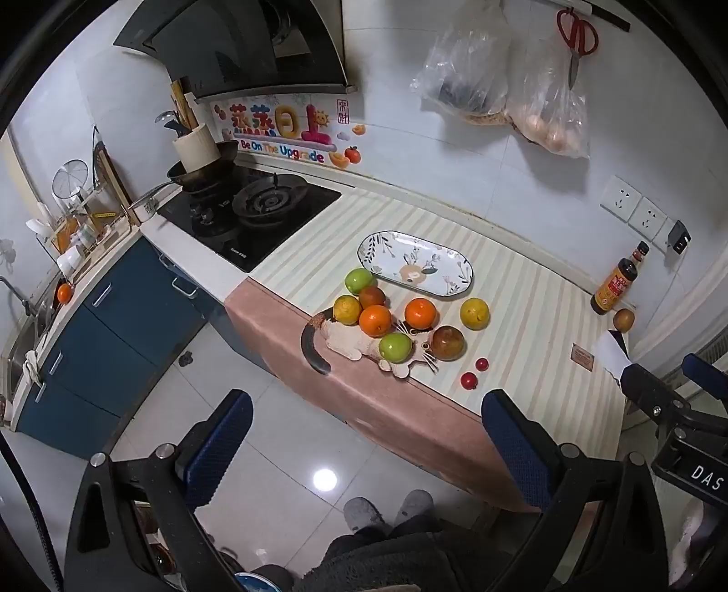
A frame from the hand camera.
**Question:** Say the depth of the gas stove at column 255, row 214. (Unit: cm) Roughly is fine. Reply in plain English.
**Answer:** The gas stove at column 255, row 214 sits about 74 centimetres away.

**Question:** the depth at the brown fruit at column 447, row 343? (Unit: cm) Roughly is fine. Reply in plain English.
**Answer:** The brown fruit at column 447, row 343 sits about 49 centimetres away.

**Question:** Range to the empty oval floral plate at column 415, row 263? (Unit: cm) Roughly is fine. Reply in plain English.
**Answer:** That's 66 centimetres.

